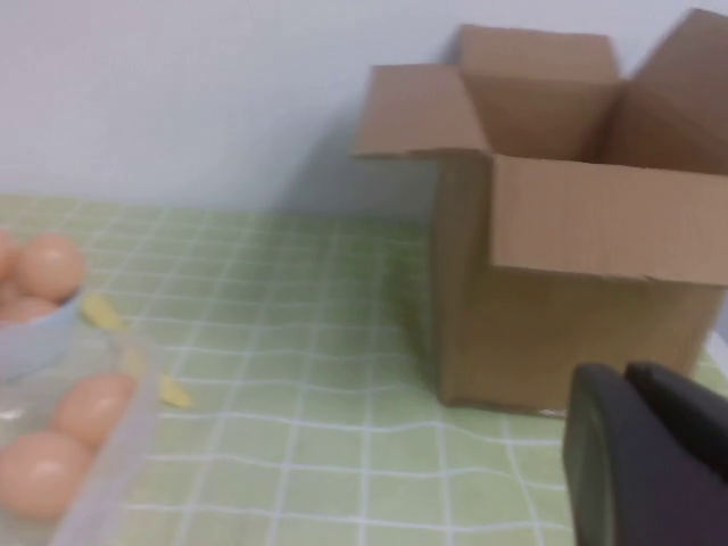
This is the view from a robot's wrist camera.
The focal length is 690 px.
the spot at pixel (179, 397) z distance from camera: 18in.
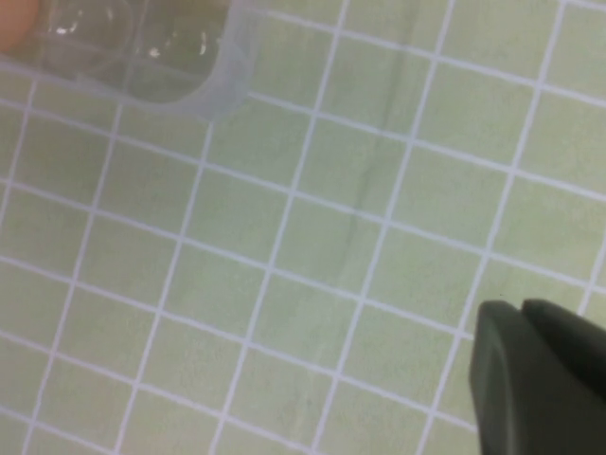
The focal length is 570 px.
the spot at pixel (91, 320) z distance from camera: 12in.
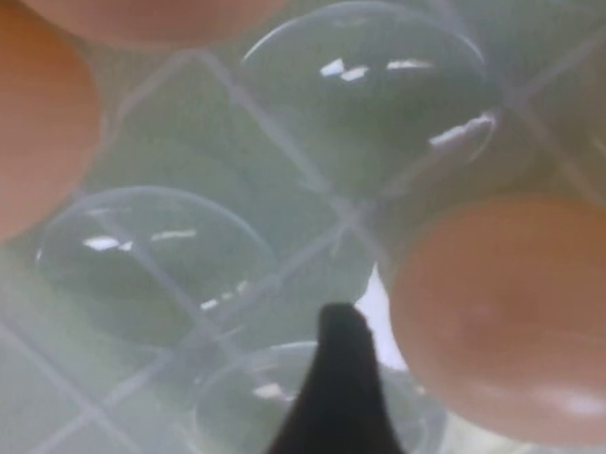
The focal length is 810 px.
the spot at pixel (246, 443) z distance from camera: 8in.
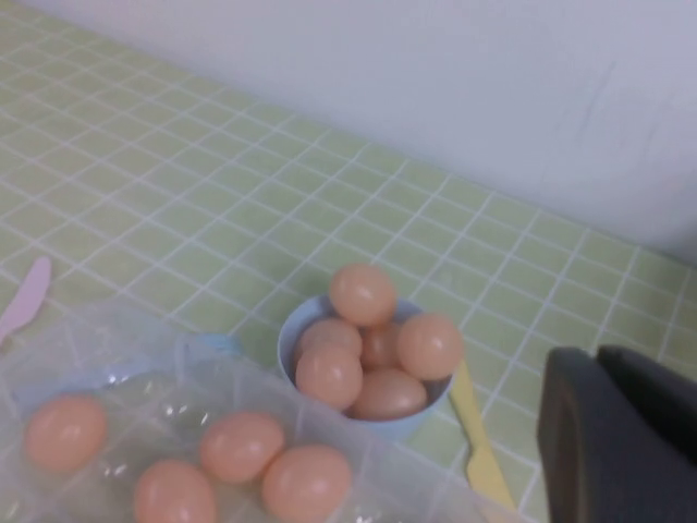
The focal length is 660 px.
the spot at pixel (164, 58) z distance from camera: 33in.
